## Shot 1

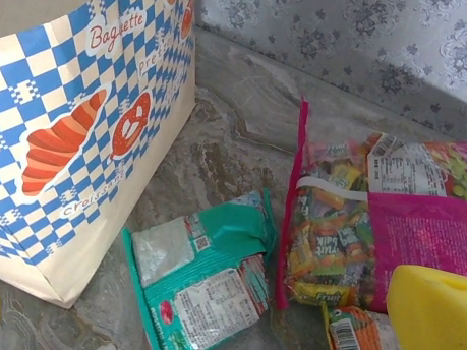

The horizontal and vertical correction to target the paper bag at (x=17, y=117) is 8.3 cm to the left and 0.0 cm up.
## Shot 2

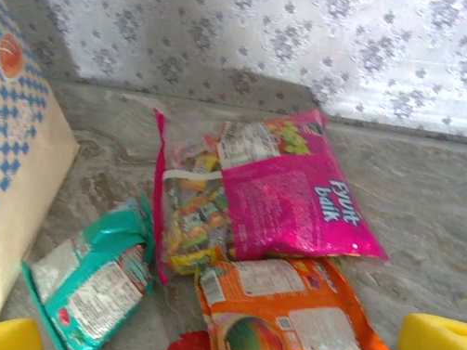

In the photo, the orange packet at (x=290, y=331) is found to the right of the gripper.
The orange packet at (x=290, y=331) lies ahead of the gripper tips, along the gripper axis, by 15.0 cm.
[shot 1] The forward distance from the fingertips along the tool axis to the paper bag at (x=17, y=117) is 10.6 cm.
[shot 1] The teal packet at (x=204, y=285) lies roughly 24.8 cm from the fingertips.
